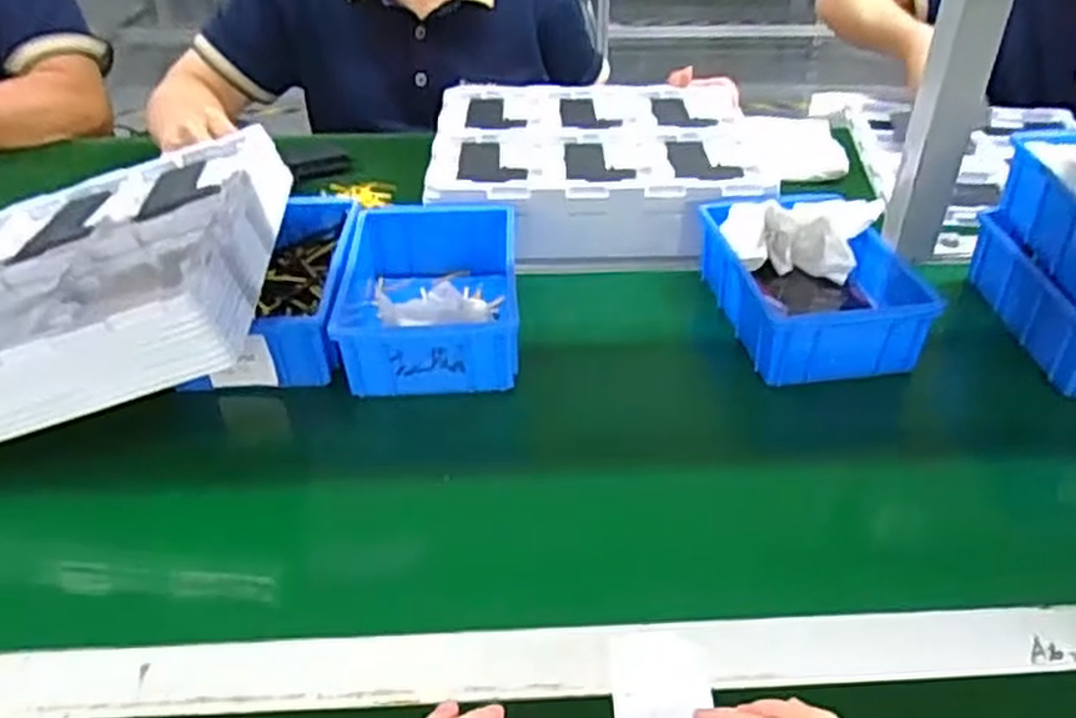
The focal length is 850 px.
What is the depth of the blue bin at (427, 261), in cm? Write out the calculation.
Edge pixels: (421, 205), (421, 396)
Actual span ~ 15.3 cm
Apparent span = 396 - 205 = 191 px
Distance from the camera = focal length * actual span / apparent span = 850 * 15.3 / 191 = 68.1 cm
